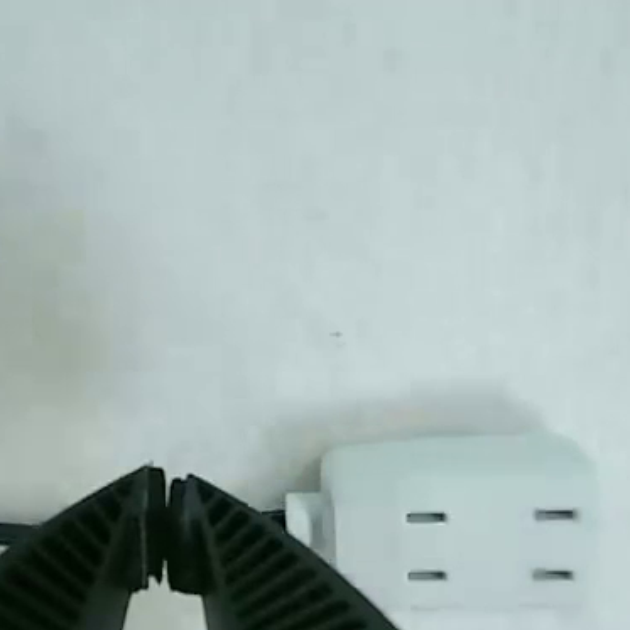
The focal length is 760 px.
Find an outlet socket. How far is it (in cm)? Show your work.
Pixel: (456, 526)
Edges: (441, 437), (443, 609)
Apparent size = sqrt((443 - 441)^2 + (609 - 437)^2) = 172 px
True size: about 3.4 cm
Depth = focal length * true size / apparent size = 760 * 3.4 / 172 = 15.0 cm
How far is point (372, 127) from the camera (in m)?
0.138
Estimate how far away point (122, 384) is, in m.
0.156
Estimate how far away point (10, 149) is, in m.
0.143
